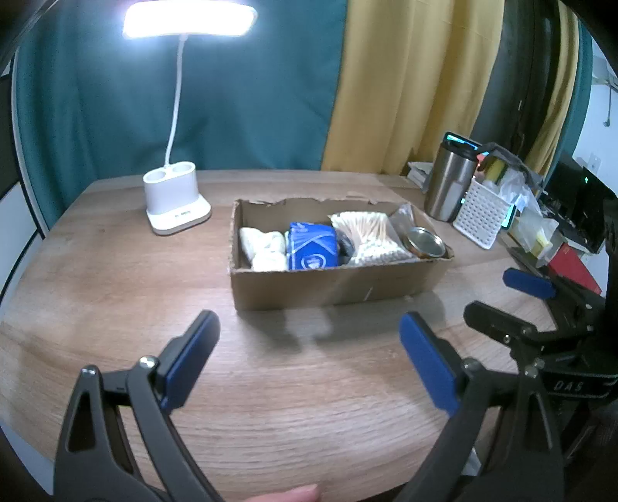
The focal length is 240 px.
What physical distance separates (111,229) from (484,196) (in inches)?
26.16

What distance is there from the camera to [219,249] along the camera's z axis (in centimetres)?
30.1

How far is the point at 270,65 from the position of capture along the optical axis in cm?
34.4

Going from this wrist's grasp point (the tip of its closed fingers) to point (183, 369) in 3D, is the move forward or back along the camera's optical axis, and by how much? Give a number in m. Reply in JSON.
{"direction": "back", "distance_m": 0.062}

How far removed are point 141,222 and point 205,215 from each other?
0.117 m

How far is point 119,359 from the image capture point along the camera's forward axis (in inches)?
6.31

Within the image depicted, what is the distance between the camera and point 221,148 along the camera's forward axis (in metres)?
0.456

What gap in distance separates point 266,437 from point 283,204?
25.3cm

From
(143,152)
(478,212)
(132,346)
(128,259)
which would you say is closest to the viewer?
(132,346)

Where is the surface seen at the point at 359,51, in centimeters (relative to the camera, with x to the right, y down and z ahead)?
(9.9, -39.0, 33.8)

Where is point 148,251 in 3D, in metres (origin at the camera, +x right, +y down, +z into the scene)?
(-0.222, 0.002, 0.273)

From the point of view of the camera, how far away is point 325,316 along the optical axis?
0.808 ft

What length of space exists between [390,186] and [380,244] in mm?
345

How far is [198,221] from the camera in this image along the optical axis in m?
0.329

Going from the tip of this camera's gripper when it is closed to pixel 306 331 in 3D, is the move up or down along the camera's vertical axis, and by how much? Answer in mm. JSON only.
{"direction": "down", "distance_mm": 48}

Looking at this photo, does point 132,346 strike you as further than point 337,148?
No

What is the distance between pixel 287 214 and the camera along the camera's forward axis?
29.9 centimetres

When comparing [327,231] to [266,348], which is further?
[327,231]

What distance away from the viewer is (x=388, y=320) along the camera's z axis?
0.251 metres

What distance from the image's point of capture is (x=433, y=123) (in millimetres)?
527

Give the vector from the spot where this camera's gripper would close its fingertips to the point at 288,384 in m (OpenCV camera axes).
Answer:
(-0.018, 0.084, 0.056)

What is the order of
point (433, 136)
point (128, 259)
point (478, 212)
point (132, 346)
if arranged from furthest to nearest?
point (433, 136)
point (478, 212)
point (128, 259)
point (132, 346)

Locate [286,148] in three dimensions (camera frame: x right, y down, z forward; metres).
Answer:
(-0.049, -0.224, 0.491)

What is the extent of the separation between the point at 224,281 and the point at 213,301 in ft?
0.104

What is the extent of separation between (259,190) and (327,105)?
0.768 feet

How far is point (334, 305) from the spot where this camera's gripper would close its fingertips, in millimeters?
134

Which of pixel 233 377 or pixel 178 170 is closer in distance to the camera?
pixel 233 377
